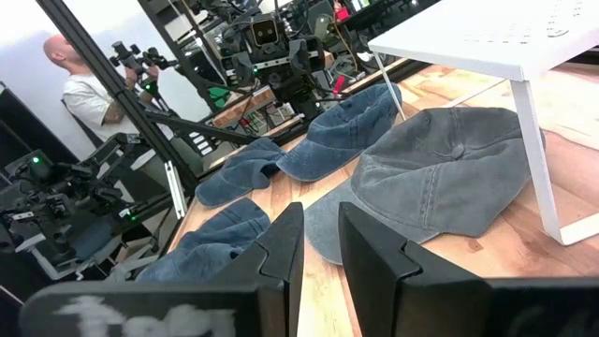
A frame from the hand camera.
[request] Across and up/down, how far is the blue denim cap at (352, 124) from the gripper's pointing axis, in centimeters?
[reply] right by 8.0, then down by 5.5
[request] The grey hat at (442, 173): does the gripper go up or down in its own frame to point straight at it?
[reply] down
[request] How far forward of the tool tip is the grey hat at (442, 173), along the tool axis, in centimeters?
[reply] 16.9
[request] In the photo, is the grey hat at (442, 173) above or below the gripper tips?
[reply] above
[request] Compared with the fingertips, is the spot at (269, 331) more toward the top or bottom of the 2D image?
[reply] bottom
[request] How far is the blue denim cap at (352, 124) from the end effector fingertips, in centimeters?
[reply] 41.3
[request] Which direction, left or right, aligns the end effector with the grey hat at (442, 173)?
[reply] right
